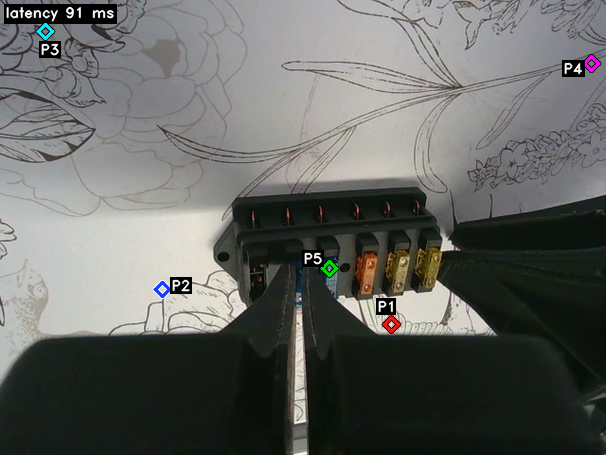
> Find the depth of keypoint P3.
It's about 5.1 inches away.
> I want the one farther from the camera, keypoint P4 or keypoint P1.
It would be keypoint P1.
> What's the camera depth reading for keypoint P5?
Approximately 6.3 inches.
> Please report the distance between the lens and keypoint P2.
Roughly 7.2 inches from the viewpoint.
